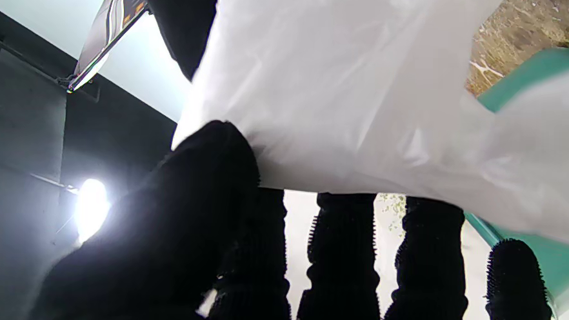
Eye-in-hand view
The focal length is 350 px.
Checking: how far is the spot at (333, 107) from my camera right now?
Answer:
The spot at (333, 107) sits 10 centimetres from the camera.
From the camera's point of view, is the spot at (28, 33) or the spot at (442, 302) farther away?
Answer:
Of the spot at (442, 302) and the spot at (28, 33), the one sitting further away is the spot at (28, 33).
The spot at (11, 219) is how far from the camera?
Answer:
In camera coordinates, the spot at (11, 219) has a depth of 230 centimetres.
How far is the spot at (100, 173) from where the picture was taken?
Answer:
The image puts the spot at (100, 173) at a depth of 290 centimetres.
